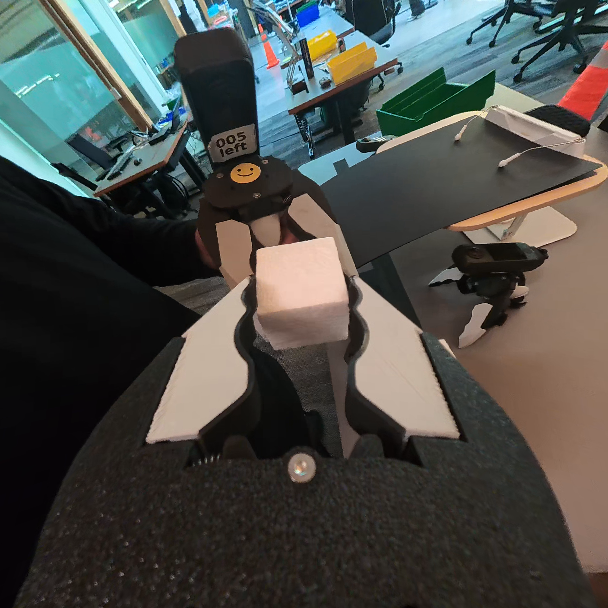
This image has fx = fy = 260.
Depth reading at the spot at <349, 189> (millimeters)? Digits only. 529
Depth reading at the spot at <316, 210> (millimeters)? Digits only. 197
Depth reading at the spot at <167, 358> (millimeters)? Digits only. 82
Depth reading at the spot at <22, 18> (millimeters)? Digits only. 3441
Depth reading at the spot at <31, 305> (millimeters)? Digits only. 202
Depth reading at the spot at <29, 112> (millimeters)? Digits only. 3662
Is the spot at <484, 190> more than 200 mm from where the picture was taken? Yes.
